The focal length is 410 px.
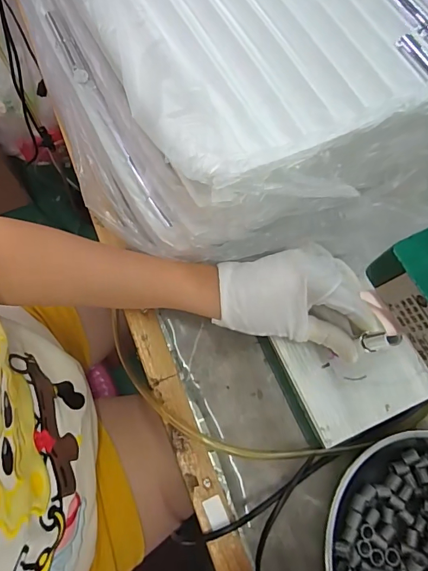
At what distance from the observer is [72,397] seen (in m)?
0.439

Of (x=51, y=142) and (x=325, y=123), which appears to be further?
(x=51, y=142)

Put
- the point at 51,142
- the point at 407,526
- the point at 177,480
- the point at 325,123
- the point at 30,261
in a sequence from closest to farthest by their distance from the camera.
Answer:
1. the point at 325,123
2. the point at 30,261
3. the point at 407,526
4. the point at 177,480
5. the point at 51,142

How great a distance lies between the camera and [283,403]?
431 millimetres

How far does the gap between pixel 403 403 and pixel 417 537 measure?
0.364 feet

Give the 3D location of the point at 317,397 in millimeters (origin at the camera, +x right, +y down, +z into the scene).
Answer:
(87, 93, 389)

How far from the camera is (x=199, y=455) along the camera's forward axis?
1.281ft

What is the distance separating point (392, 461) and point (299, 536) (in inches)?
4.23

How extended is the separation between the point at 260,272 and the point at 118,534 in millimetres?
345

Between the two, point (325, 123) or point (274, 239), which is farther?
point (274, 239)

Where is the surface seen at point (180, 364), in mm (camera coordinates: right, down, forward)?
(-38, 75, 427)

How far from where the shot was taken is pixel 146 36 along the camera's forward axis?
0.300 metres

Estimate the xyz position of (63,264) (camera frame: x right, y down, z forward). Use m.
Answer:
(-0.141, -0.022, 0.362)

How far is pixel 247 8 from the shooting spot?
0.331m

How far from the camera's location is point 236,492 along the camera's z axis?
406mm

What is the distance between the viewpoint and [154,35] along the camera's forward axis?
0.999ft

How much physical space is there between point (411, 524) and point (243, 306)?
23.8 centimetres

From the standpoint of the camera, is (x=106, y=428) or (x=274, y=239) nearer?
(x=274, y=239)

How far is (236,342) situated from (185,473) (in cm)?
12.9

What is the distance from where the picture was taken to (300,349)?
0.396 meters

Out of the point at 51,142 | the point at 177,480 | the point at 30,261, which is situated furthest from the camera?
the point at 51,142

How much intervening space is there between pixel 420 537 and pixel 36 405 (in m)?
0.353

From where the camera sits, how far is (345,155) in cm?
31.8
